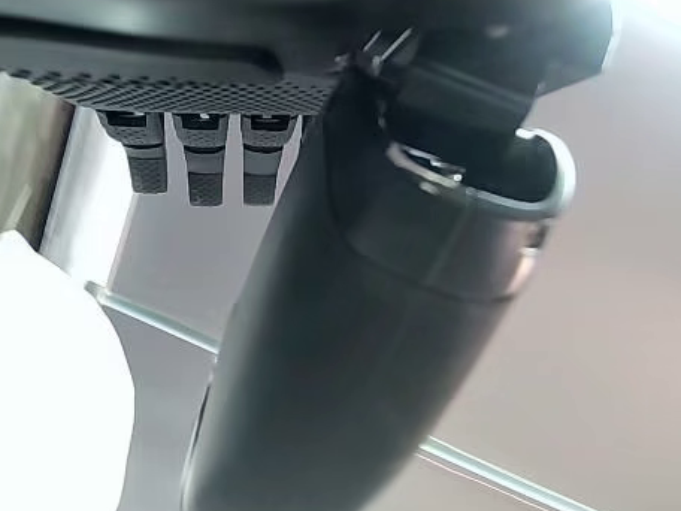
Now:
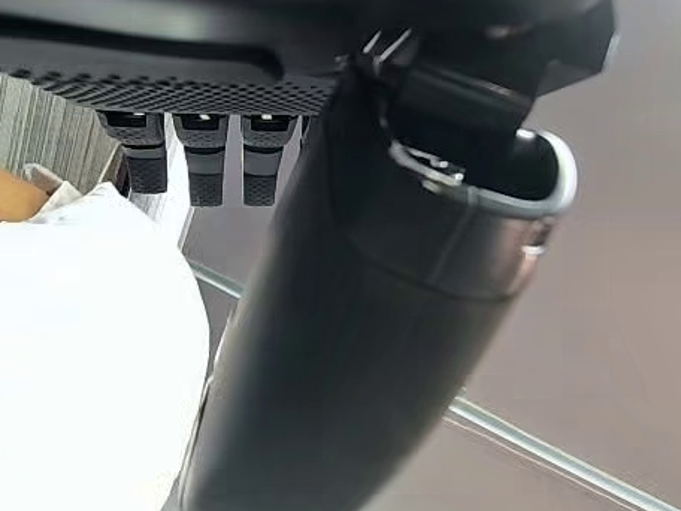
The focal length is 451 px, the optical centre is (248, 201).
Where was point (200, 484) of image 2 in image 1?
on the gripper
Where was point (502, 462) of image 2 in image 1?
[412, 470]
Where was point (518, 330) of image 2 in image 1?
hidden
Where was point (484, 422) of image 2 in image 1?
hidden
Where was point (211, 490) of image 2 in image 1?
on the gripper
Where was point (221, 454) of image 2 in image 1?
on the gripper
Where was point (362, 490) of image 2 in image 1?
on the gripper
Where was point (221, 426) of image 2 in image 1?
on the gripper
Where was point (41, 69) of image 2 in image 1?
on the gripper
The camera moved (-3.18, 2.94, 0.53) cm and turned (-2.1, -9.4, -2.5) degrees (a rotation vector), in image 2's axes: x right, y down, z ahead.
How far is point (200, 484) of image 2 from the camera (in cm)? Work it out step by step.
Same point in image 1: it moves with the camera, so can't triangulate
Depth by eye ~ 7.7 cm
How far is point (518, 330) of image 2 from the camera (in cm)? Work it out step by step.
Same point in image 1: hidden, so can't triangulate
Depth by eye ~ 86.8 cm
